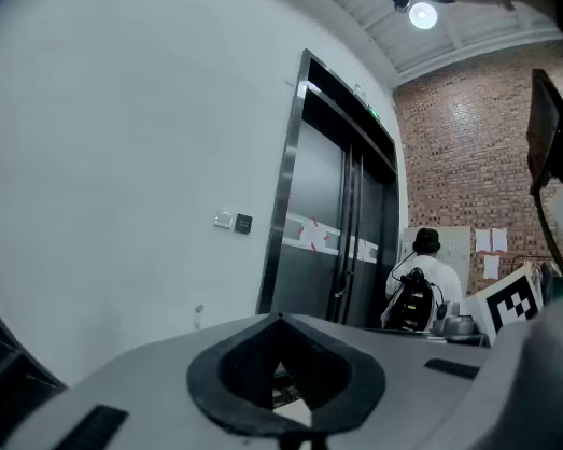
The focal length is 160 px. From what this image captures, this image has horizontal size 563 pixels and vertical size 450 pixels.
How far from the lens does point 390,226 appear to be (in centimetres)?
231.9

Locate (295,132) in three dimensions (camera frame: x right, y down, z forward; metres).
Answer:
(0.099, -0.654, 1.078)

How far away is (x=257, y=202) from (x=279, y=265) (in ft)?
1.695

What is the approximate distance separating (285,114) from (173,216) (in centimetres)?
102.7

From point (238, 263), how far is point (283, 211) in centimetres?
39.8

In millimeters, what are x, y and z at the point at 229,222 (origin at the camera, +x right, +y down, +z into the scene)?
(-265, -16, 810)

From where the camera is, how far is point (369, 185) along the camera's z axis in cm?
216.0

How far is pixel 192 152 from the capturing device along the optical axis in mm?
718

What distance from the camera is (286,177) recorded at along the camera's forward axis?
1002 mm

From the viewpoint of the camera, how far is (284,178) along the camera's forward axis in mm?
990

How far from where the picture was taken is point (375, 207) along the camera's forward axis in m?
2.215

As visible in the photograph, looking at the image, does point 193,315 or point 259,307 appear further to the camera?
point 259,307

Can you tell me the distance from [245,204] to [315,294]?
1.048 meters

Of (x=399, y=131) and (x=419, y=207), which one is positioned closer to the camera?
(x=419, y=207)

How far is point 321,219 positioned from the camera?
1.497 meters

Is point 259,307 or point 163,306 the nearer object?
point 163,306

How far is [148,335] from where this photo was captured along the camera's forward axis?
0.508 meters

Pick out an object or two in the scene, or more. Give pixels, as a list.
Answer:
- backpack (422, 284)
